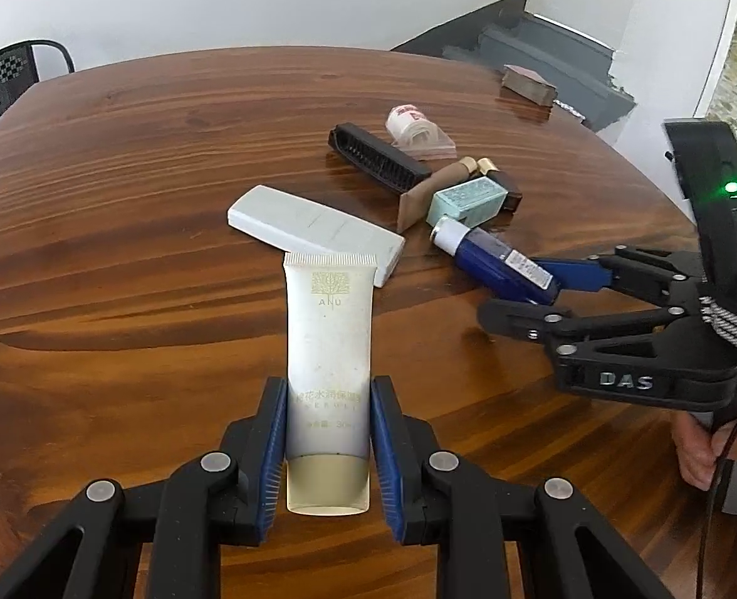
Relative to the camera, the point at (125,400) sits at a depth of 0.141 m.
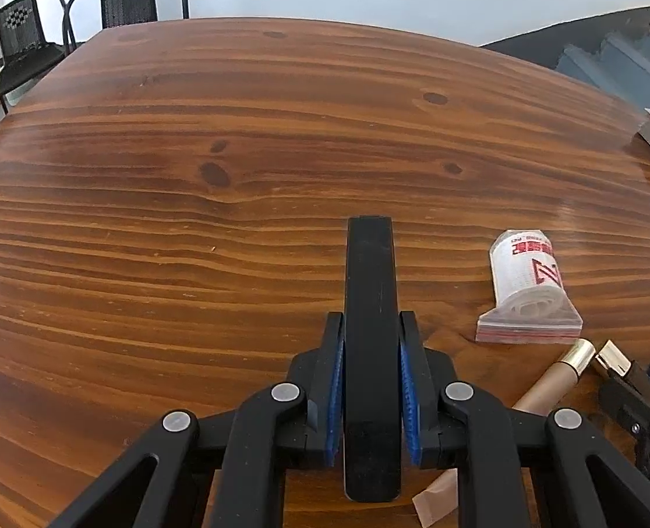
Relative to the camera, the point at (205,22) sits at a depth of 0.404 m.
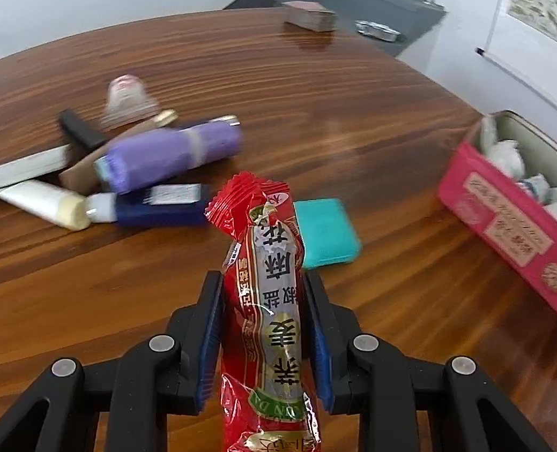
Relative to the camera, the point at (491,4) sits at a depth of 0.897 m.
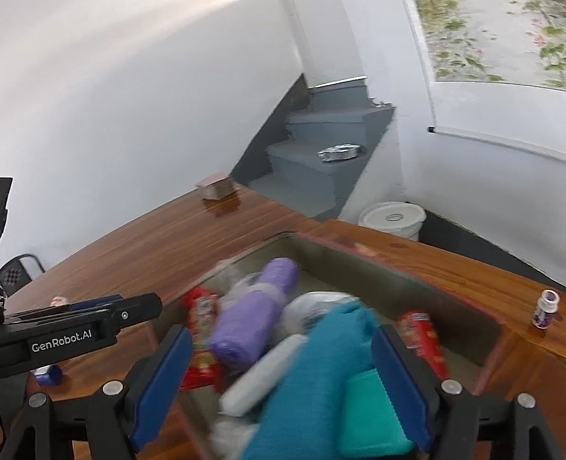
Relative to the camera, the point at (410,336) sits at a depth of 0.173 m.
